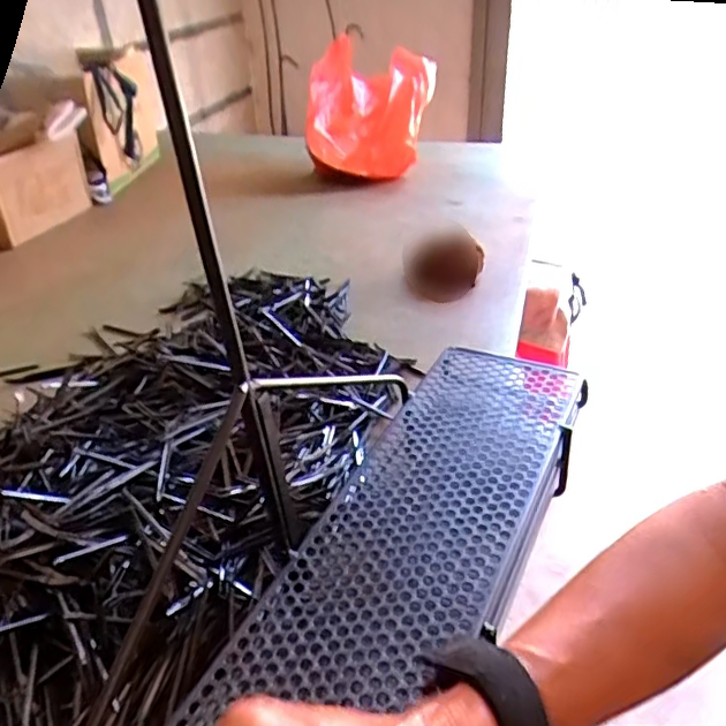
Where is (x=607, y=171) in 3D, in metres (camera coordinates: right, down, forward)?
(0.300, -0.235, 0.820)

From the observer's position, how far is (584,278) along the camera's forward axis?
120.1cm

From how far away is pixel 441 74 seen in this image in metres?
1.523

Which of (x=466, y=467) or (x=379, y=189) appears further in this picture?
(x=379, y=189)

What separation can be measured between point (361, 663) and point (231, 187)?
4.195 feet

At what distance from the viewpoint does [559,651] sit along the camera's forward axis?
0.943 ft

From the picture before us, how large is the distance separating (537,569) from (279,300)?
0.727 m

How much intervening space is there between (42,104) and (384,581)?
1.069m

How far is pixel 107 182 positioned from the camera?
123.0 cm

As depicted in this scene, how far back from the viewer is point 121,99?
1.197 meters

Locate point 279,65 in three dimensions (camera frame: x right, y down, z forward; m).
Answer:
(-0.202, -0.720, 1.619)

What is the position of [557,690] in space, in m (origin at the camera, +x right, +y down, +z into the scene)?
(0.082, 0.138, 0.281)

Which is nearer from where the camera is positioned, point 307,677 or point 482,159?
point 307,677

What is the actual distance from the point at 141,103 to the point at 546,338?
2.958 ft

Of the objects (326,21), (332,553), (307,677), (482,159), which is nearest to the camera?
(307,677)

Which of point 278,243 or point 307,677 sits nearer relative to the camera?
point 307,677

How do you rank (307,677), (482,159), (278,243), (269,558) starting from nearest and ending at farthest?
(307,677)
(269,558)
(278,243)
(482,159)

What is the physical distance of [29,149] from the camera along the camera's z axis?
1067 mm

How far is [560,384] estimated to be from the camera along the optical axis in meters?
0.636

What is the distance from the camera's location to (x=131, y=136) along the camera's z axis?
1.291 meters

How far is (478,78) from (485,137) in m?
0.118

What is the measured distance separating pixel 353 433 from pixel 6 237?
0.759 m

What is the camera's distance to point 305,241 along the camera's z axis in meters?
1.046
